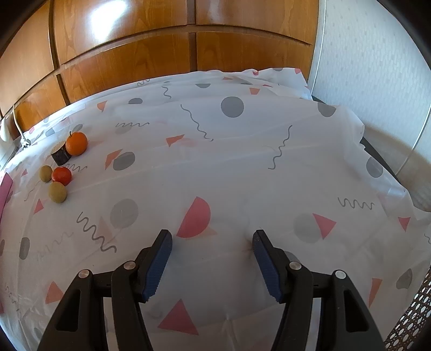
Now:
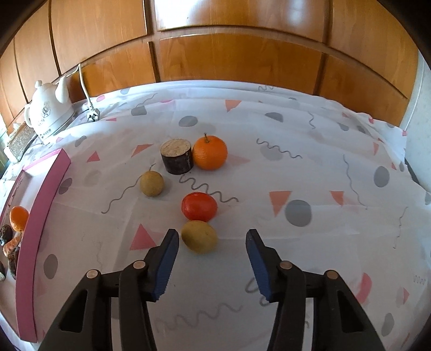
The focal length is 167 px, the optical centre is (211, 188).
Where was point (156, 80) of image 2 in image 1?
[66, 104]
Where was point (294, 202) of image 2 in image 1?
[122, 155]
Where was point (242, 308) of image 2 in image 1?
[72, 234]
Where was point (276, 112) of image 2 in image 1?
[135, 98]
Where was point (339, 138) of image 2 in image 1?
[197, 96]
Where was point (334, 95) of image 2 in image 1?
[212, 65]
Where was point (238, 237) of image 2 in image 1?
[79, 189]
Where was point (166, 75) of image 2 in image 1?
[72, 97]
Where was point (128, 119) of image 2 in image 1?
[44, 140]
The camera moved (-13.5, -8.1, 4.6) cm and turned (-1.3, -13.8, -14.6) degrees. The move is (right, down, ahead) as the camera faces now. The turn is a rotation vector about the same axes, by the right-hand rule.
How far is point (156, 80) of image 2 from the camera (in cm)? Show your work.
Same point in image 1: (66, 104)
Lens distortion: too large to triangulate
Depth by eye ~ 33.4 cm
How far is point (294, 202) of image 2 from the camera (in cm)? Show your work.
Same point in image 1: (122, 155)
Lens distortion: too large to triangulate
Depth by eye ~ 15.8 cm
